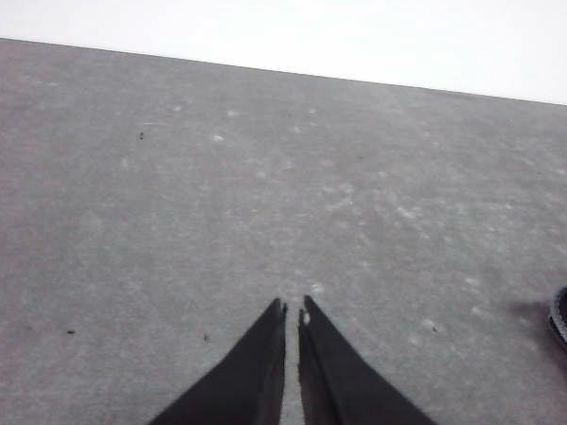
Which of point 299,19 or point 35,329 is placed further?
point 299,19

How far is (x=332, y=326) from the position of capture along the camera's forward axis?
0.105 m

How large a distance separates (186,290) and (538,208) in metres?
0.377

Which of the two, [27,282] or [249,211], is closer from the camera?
[27,282]

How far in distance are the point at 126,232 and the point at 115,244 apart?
0.015 meters

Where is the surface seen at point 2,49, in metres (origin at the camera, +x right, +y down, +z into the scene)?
(-0.384, -0.222, 0.593)

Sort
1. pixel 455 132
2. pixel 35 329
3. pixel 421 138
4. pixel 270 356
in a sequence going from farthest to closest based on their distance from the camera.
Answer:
pixel 455 132 > pixel 421 138 > pixel 35 329 > pixel 270 356

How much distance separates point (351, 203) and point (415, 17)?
44.8 centimetres

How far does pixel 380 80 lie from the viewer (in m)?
0.747

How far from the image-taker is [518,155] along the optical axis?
1.860 feet

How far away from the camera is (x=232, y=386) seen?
8.0 centimetres

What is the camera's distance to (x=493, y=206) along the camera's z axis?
440 mm

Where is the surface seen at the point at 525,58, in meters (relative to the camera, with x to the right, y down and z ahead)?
(0.429, -0.273, 0.755)

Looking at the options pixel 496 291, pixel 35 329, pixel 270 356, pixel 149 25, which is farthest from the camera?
pixel 149 25

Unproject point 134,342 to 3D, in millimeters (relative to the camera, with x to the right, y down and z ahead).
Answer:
(-83, 72, 243)

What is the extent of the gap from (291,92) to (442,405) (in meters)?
0.494

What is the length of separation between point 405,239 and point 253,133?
22.0 cm

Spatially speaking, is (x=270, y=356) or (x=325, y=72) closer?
(x=270, y=356)

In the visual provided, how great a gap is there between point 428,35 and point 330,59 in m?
0.167

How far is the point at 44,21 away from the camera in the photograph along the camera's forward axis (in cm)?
63.2

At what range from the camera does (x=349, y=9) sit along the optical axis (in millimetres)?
674

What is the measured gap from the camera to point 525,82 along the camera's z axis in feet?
2.569

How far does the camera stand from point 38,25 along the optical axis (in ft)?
2.078
